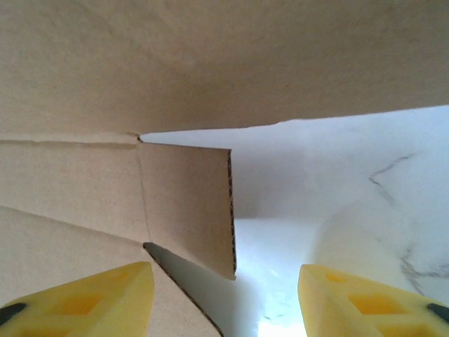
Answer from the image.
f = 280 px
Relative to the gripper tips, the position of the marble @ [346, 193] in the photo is higher.
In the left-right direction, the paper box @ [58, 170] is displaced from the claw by 3.6 inches left.
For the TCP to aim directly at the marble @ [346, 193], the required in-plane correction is 1.6 inches right and 1.0 inches up.
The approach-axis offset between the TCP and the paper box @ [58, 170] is 2.5 inches.
